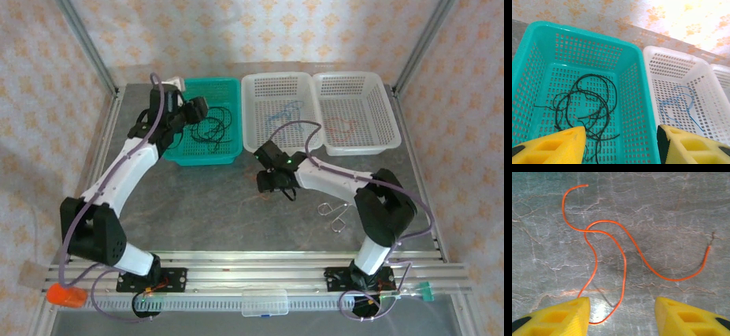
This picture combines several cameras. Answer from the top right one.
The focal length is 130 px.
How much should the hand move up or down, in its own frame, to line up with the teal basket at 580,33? Go 3.9 centimetres up.
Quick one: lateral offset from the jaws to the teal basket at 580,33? 9.6 centimetres left or so.
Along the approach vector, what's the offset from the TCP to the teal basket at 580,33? It's 25.6 centimetres.
